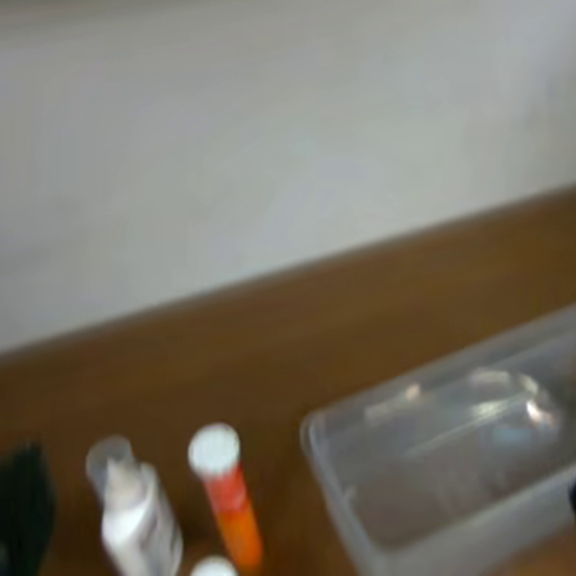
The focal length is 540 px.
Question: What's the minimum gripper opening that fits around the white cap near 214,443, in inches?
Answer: I'd put it at 1.4 in.

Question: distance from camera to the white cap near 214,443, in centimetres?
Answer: Approximately 37.2 cm.

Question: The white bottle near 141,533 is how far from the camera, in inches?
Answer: It's roughly 14.6 in from the lens.

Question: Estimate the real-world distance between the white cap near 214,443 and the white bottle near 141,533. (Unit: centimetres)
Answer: The distance is about 8.0 cm.

